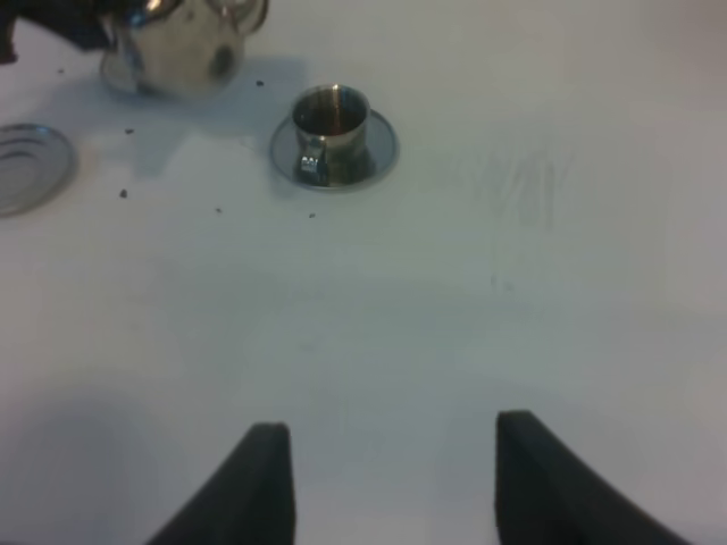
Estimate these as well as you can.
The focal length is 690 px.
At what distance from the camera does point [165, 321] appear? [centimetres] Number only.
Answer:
44.9
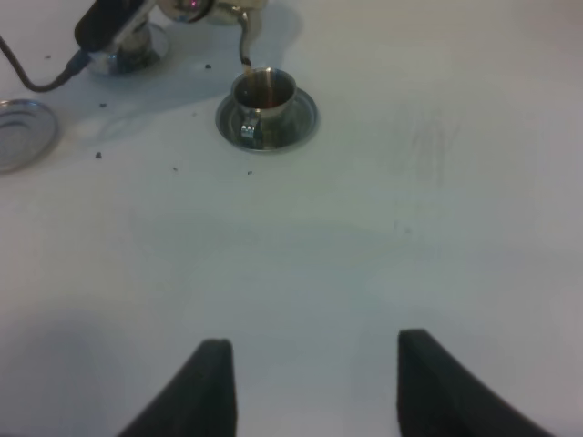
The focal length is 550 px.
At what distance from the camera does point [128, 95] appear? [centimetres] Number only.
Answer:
57.4
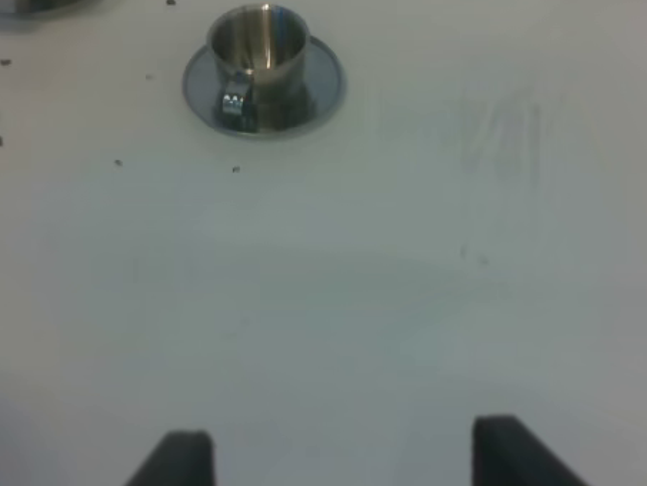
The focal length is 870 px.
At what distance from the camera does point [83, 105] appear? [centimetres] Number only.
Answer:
53.7
